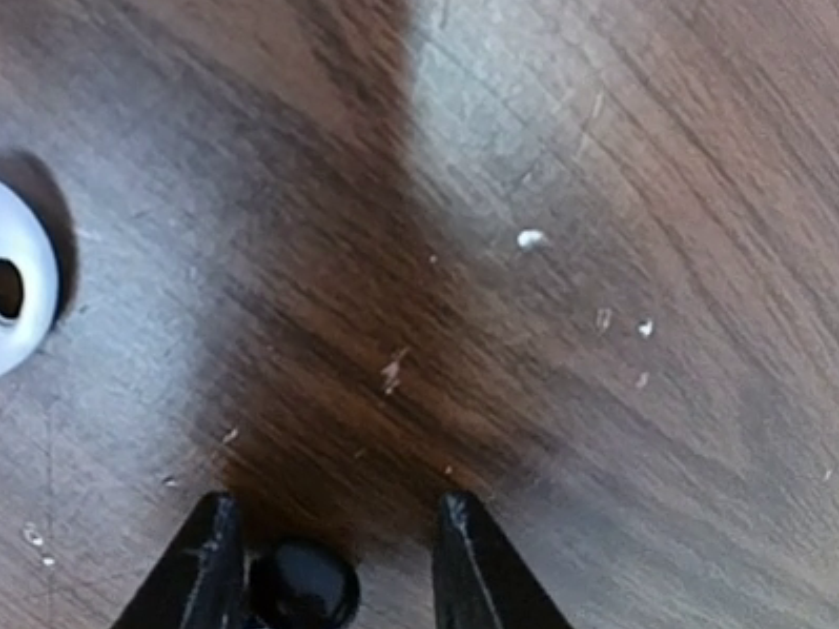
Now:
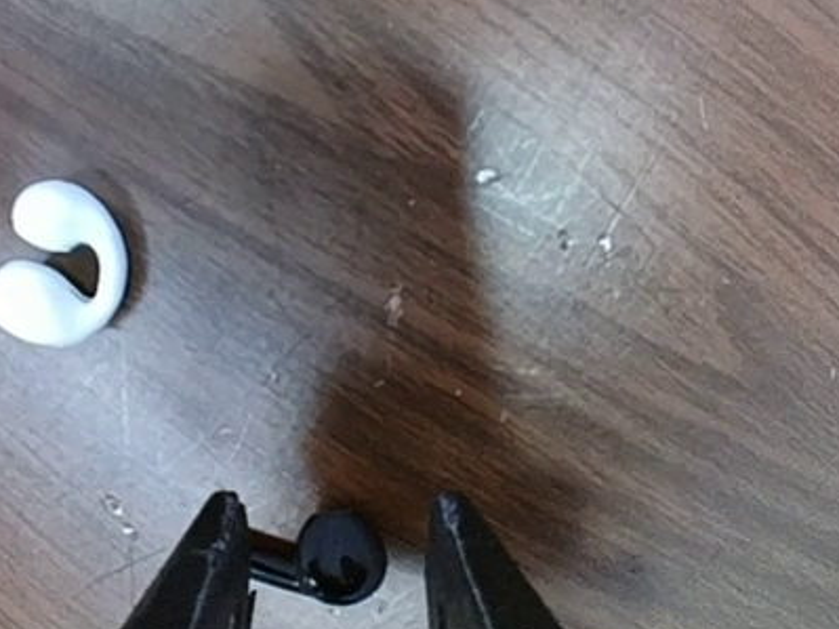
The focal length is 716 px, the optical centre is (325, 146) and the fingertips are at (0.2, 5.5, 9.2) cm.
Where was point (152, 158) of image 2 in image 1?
[98, 154]
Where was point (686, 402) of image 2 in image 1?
[684, 495]
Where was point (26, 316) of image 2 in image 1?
out of view
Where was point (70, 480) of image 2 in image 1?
out of view
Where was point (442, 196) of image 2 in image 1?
[472, 256]
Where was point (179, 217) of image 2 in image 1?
[129, 233]
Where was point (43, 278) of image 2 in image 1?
out of view
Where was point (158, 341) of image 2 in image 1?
[93, 376]
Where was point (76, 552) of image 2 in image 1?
out of view
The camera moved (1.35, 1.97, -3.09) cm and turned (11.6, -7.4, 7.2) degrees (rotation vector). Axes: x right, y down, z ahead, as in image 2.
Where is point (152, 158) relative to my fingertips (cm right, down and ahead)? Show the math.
Match in image 1: (98, 154)
Lens distortion: small
Corrected for the turn = (98, 154) rotated by (-11.6, 7.4, -7.2) degrees = (204, 321)
Shift in y = 321 - 158 = 163 px
Pixels from centre = 321 - 146 = 175 px
Depth = (focal length * move down - pixels from centre * move ahead) / shift = (716 * 1.97 - 175 * (-3.09)) / 163 = (1410.52 - (-540.75)) / 163 = 1951.27 / 163 = 12.0 cm
Right of the camera = (x - centre x) * depth / focal length = (152 - 325) * 12.0 / 716 = -2.9 cm
Down from the camera = (y - centre y) * depth / focal length = (158 - 146) * 12.0 / 716 = 0.2 cm
From the fingertips = (right, down, depth) - fingertips = (-2.9, 0.2, 12.0) - (0.2, 5.5, 9.2) = (-3.1, -5.3, 2.8) cm
Between the fingers? no
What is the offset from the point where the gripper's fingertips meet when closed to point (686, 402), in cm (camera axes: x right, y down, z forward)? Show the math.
Match in image 1: (684, 495)
Lens distortion: too large to triangulate
Estimated depth ≈ 10.2 cm
Right of the camera ≈ 5.9 cm
Down from the camera ≈ 4.2 cm
From the fingertips = (right, down, depth) - fingertips = (5.9, 4.2, 10.2) - (0.2, 5.5, 9.2) = (5.7, -1.3, 1.0) cm
Between the fingers? no
